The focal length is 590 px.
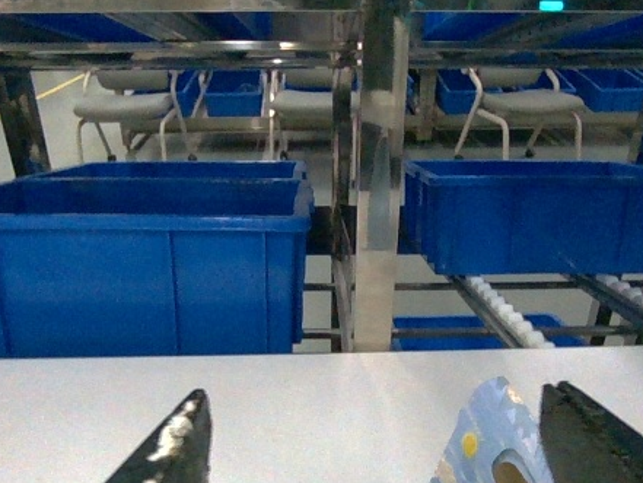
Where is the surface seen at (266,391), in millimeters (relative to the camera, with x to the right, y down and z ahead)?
(-52, 139, 536)

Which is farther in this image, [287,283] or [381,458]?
[287,283]

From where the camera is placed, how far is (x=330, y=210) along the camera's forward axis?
4.299ft

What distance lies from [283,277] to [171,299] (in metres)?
0.124

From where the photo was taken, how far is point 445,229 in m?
1.013

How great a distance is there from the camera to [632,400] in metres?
0.520

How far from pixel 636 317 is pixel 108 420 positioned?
775mm

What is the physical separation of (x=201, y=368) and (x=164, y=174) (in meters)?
0.778

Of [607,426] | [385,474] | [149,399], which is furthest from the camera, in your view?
[149,399]

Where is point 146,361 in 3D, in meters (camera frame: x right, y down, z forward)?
(-0.173, 0.119, 0.577)

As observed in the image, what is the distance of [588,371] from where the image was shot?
1.837ft

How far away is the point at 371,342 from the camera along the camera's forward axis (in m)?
0.592

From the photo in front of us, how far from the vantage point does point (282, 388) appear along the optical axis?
541 millimetres

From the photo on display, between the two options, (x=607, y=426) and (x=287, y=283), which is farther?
(x=287, y=283)

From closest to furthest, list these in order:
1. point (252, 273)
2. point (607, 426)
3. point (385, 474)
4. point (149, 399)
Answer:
point (607, 426) → point (385, 474) → point (149, 399) → point (252, 273)

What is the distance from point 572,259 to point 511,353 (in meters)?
0.512

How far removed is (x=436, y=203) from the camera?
3.310 feet

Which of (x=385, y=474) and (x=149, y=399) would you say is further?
(x=149, y=399)

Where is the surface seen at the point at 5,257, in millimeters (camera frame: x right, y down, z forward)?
(-337, 17, 626)

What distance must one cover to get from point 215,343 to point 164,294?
0.260ft

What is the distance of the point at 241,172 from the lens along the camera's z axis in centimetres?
124.5

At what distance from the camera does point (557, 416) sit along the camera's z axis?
109 millimetres
